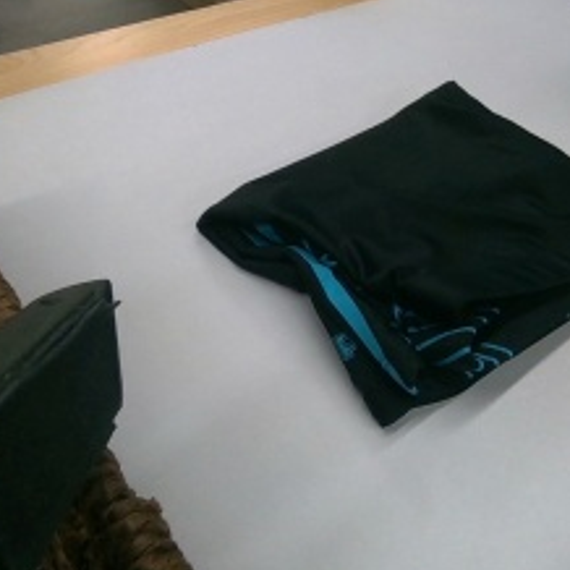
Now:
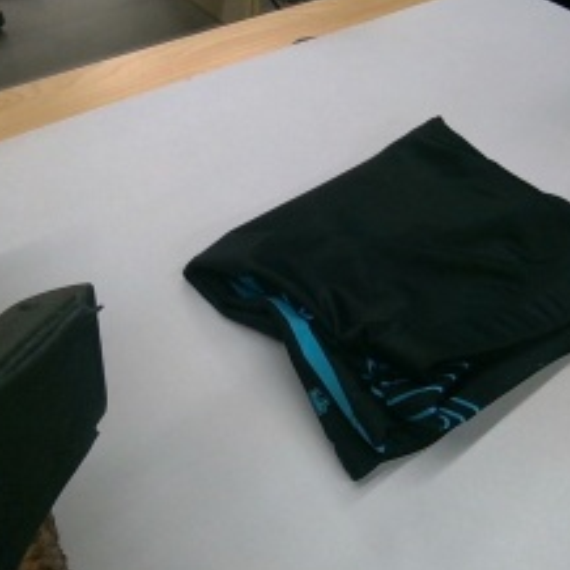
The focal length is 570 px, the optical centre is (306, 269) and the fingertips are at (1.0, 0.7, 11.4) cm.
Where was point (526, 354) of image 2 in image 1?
[555, 304]
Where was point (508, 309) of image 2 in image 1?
[535, 259]
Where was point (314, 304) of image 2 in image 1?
[337, 250]
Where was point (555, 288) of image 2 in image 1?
out of view
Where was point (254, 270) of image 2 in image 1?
[275, 216]
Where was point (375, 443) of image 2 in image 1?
[407, 384]
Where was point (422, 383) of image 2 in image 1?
[452, 325]
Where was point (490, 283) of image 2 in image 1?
[514, 236]
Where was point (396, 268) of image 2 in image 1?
[418, 219]
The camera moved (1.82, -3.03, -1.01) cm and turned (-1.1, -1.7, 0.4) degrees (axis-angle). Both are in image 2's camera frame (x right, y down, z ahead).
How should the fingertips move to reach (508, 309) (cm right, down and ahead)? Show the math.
Match in image 1: (535, 259)
Lens distortion: small
With the camera's turn undone = (535, 259) rotated by (1.1, 1.7, -0.4) degrees = (555, 246)
Disparity in y = 246 - 309 = -63 px
Pixels from centre = 246 - 269 = -23 px
Depth = (focal length * move down - pixels from centre * move ahead) / disparity = (570 * (-3.03) - (-23) * (-1.01)) / (-63) = (-1727.1 - 23.23) / (-63) = -1750.33 / (-63) = 27.8 cm
Right of the camera = (x - centre x) * depth / focal length = (508 - 306) * 27.8 / 570 = 9.9 cm
Down from the camera = (y - centre y) * depth / focal length = (309 - 269) * 27.8 / 570 = 2.0 cm
Offset = (right, down, depth) - fingertips = (9.9, 2.0, 27.8) - (1.0, 0.7, 11.4) = (8.9, 1.3, 16.4) cm
Between the fingers? no
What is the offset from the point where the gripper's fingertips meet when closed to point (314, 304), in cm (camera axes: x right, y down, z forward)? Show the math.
Match in image 1: (337, 250)
Lens distortion: small
With the camera's turn undone = (337, 250) rotated by (1.1, 1.7, -0.4) degrees = (354, 239)
Disparity in y = 239 - 304 = -65 px
Pixels from centre = 239 - 269 = -30 px
Depth = (focal length * move down - pixels from centre * move ahead) / disparity = (570 * (-3.03) - (-30) * (-1.01)) / (-65) = (-1727.1 - 30.3) / (-65) = -1757.4 / (-65) = 27.0 cm
Right of the camera = (x - centre x) * depth / focal length = (314 - 306) * 27.0 / 570 = 0.4 cm
Down from the camera = (y - centre y) * depth / focal length = (304 - 269) * 27.0 / 570 = 1.7 cm
Offset = (right, down, depth) - fingertips = (0.4, 1.7, 27.0) - (1.0, 0.7, 11.4) = (-0.6, 1.0, 15.6) cm
Between the fingers? no
